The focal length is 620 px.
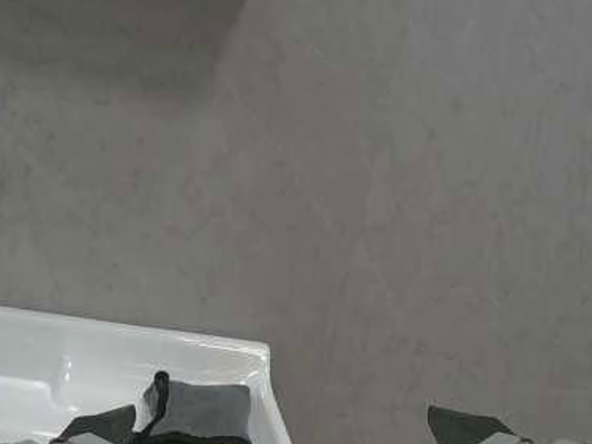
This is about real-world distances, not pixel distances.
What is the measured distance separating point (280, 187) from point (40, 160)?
0.824 ft

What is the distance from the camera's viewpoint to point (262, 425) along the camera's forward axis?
1.827 feet

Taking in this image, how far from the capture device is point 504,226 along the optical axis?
2.418 ft

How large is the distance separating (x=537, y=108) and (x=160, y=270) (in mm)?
460

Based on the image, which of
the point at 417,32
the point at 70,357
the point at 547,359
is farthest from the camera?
the point at 547,359

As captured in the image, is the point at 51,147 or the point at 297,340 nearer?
the point at 51,147

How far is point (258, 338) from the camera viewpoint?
0.69 metres

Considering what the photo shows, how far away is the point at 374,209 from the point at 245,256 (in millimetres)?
155

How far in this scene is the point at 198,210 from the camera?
0.66m

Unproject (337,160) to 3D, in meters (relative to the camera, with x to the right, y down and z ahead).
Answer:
(0.043, -0.066, 0.683)

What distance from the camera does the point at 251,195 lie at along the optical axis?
26.33 inches

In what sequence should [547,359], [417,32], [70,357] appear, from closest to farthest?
[70,357] < [417,32] < [547,359]

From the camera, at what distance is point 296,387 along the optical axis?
714 mm

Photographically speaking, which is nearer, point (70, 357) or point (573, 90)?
point (70, 357)

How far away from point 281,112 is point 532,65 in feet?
0.94

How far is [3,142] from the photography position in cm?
60.7

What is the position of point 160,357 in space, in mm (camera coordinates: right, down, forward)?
(-145, 145, 637)

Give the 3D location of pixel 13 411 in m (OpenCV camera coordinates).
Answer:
(-0.271, 0.181, 0.555)

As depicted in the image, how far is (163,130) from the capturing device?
0.64 m

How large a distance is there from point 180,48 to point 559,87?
42.3 centimetres

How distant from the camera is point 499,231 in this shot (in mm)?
737

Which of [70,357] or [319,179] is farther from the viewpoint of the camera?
[319,179]
